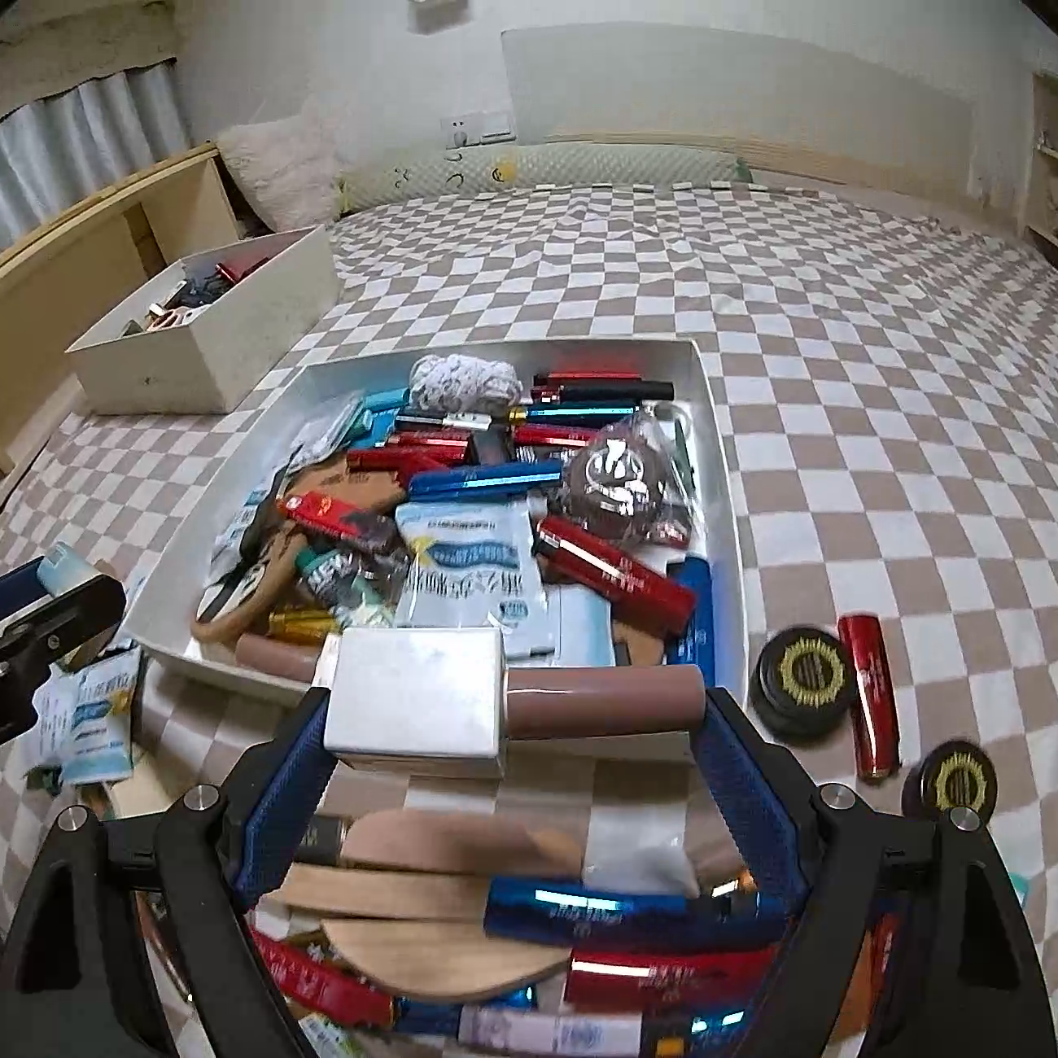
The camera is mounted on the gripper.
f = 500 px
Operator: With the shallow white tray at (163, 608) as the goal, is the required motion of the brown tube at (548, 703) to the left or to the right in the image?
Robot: Left
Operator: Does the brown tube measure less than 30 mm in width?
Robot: Yes
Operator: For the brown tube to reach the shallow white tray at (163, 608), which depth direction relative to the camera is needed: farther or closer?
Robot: Farther
